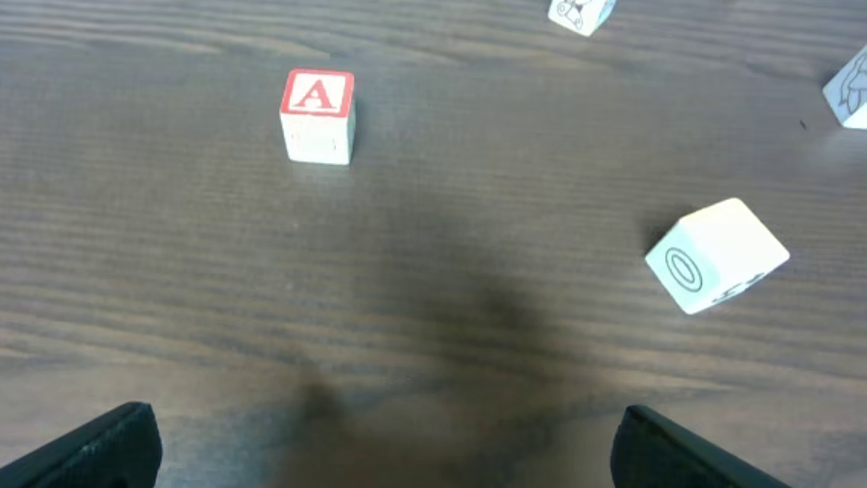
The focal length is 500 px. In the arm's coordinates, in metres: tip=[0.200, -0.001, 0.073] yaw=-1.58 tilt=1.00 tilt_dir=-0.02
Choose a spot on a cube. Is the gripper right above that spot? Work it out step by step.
Cube: at (583, 2)
Where the gripper would land: (372, 485)
Error right in the image: about 0.116 m
Error up in the image: about 0.250 m
Image right, in the arm's axes = (cos(yaw), sin(yaw)) = (cos(-1.58), sin(-1.58)) = (-0.009, -1.000)
Image up, in the arm's axes = (-sin(yaw), cos(yaw)) = (1.000, -0.009)
Move = error right * image right + error up * image up = 0.116 * (-0.009, -1.000) + 0.250 * (1.000, -0.009) = (0.249, -0.118) m
New position = tip + move = (0.200, -0.001) + (0.249, -0.118) = (0.449, -0.119) m
Length of the move = sqrt(0.249^2 + (-0.118)^2) = 0.276 m
Lined up (within 0.02 m)? 0.276 >= 0.02, so no
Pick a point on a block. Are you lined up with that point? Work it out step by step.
Block: at (719, 252)
Where the gripper would land: (372, 485)
Error right in the image: about 0.126 m
Error up in the image: about 0.076 m
Image right, in the arm's axes = (cos(yaw), sin(yaw)) = (cos(-1.58), sin(-1.58)) = (-0.009, -1.000)
Image up, in the arm's axes = (-sin(yaw), cos(yaw)) = (1.000, -0.009)
Move = error right * image right + error up * image up = 0.126 * (-0.009, -1.000) + 0.076 * (1.000, -0.009) = (0.075, -0.127) m
New position = tip + move = (0.200, -0.001) + (0.075, -0.127) = (0.275, -0.128) m
Length of the move = sqrt(0.075^2 + (-0.127)^2) = 0.147 m
Lined up (within 0.02 m)? 0.147 >= 0.02, so no
